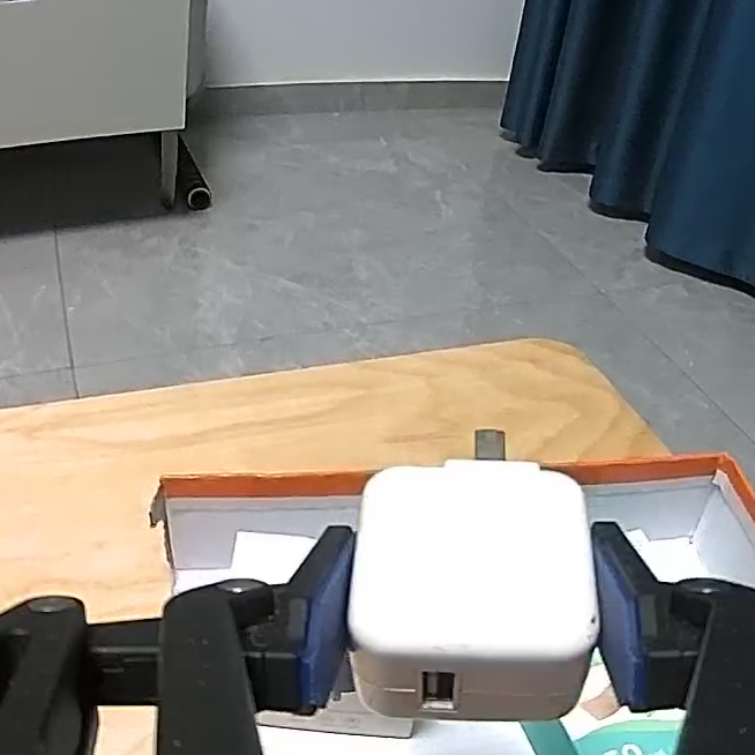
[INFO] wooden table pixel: column 38, row 475
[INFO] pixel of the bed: Not in view.
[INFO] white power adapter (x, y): column 473, row 578
